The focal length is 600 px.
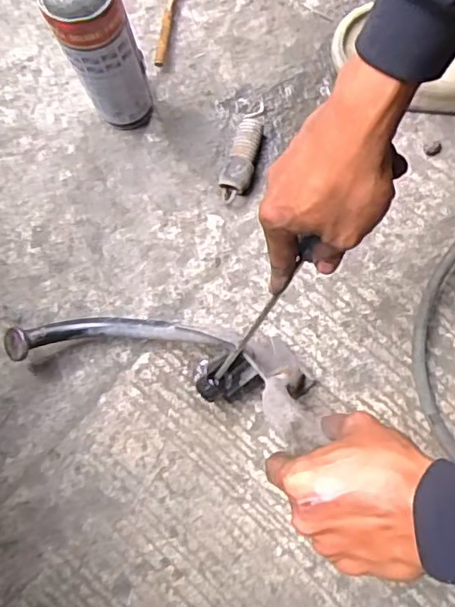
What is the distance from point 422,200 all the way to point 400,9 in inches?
14.51

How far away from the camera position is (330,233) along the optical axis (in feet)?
1.195

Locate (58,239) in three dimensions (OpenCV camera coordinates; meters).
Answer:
(-0.181, -0.070, 0.653)

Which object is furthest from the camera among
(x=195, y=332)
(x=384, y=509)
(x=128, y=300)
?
(x=128, y=300)

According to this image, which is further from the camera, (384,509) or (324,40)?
(324,40)

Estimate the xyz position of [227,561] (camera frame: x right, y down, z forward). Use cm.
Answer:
(0.1, 24.3, 58.9)

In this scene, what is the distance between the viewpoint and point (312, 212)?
355 mm

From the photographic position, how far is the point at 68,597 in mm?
599

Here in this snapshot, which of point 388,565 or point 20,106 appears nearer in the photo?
point 388,565

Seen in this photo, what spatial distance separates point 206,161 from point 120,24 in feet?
0.601

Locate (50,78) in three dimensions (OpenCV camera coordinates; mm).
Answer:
(-202, -258, 683)

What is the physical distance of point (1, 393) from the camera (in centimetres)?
63.9

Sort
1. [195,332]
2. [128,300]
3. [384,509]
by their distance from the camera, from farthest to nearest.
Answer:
[128,300]
[195,332]
[384,509]

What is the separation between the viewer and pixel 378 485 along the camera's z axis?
14.27 inches

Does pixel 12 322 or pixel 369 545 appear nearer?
pixel 369 545

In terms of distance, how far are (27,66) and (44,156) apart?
11.7 centimetres

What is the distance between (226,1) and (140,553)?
1.967ft

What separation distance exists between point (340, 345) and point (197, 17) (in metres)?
0.407

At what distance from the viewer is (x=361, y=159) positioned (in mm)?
325

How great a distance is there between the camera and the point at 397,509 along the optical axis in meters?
0.353

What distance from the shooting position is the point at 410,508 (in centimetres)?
34.7

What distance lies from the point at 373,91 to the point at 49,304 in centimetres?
44.4

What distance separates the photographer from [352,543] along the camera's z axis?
37.6cm
